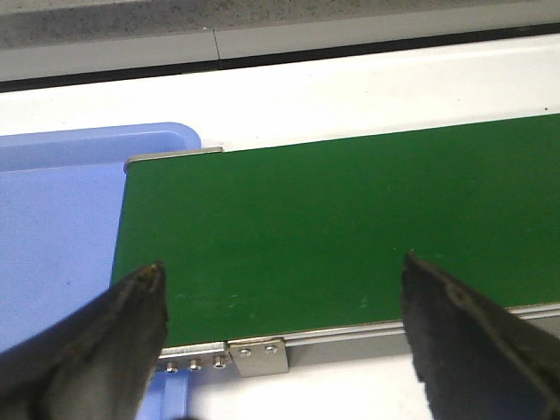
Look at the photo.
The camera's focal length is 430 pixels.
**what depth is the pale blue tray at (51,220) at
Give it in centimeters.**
39.1

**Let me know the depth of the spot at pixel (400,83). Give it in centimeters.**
45.5

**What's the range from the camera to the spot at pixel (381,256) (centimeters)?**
28.3

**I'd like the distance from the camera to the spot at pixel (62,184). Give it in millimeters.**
412

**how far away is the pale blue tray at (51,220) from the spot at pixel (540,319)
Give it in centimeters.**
38.6

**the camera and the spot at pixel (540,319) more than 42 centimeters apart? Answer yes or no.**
no

